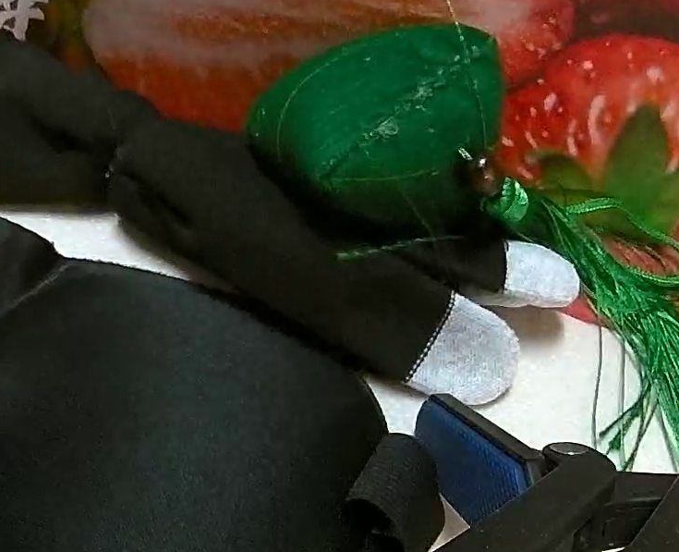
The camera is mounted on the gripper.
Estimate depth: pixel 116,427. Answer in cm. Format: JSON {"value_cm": 12.9}
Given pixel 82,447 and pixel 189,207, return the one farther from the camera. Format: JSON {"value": "pixel 189,207"}
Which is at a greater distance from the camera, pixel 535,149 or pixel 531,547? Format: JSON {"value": "pixel 535,149"}
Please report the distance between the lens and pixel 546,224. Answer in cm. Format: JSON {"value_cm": 19.1}
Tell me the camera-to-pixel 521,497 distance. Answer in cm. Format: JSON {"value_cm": 8.2}
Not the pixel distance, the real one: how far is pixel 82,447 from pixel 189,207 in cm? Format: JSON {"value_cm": 6.8}
